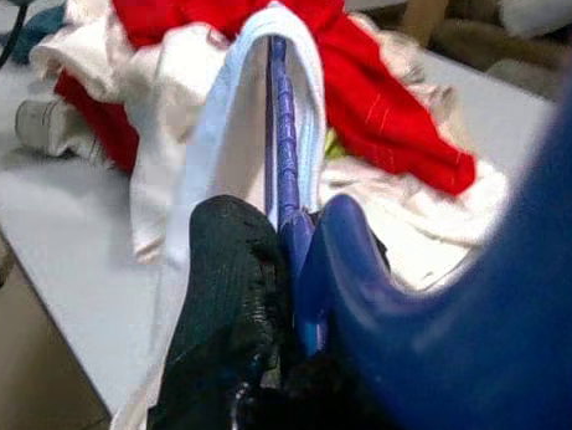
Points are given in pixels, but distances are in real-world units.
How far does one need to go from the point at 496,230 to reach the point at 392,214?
37.9 centimetres

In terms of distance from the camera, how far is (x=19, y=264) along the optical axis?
0.358m

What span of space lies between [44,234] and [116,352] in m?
0.127

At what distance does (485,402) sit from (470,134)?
605mm

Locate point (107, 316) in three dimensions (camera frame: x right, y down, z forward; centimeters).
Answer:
(-12.0, 6.8, 32.7)

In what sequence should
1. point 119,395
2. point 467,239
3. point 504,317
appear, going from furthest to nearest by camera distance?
point 467,239
point 119,395
point 504,317

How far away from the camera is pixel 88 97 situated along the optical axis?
0.434m

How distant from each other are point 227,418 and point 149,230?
317 millimetres

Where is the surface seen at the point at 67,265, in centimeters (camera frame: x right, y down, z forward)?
(-16.1, 3.7, 35.5)

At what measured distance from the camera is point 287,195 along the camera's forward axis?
0.364ft

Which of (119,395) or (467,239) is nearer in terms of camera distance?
(119,395)

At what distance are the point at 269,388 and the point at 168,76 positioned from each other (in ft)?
1.089

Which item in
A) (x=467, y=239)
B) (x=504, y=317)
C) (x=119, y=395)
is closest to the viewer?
(x=504, y=317)

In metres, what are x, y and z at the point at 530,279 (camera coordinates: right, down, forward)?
(0.030, 0.008, 0.064)

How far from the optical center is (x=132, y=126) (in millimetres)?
415

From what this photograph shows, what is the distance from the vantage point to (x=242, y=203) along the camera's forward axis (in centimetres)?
9.4

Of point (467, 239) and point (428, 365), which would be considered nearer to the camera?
point (428, 365)

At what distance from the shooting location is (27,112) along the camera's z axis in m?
0.433

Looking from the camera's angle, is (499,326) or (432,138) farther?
(432,138)

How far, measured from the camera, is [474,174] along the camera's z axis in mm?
476

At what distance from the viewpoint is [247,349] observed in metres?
0.067

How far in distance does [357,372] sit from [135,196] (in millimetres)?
323

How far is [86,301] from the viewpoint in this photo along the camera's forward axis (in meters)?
0.333
